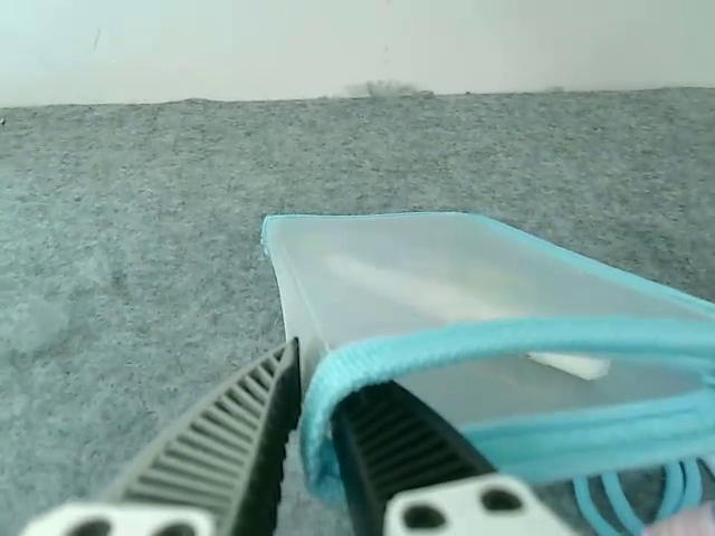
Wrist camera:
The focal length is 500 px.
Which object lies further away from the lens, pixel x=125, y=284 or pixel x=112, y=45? pixel x=112, y=45
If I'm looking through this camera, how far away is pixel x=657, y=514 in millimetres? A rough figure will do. 178mm
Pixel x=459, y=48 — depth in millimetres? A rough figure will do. 392mm
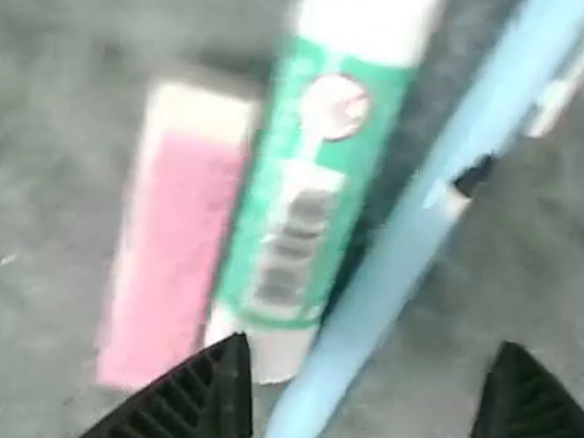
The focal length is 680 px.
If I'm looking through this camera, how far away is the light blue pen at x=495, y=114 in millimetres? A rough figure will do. 115mm
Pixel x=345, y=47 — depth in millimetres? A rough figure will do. 101mm
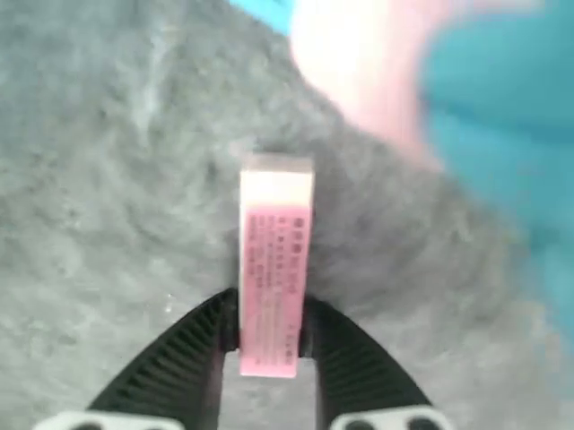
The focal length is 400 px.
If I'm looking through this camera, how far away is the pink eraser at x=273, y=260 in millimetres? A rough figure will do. 94mm
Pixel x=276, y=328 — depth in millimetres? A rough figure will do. 104mm
